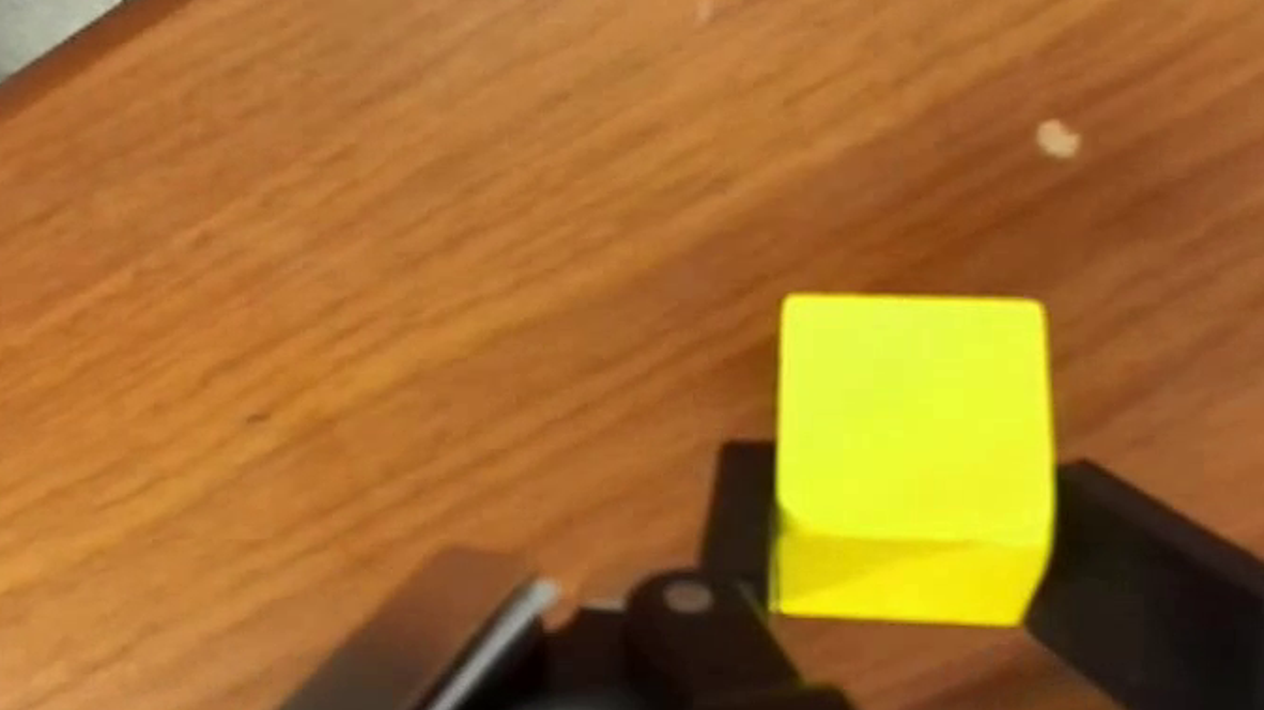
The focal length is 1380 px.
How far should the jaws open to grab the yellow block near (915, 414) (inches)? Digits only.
1.2

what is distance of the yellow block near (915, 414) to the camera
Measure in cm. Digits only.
14.9

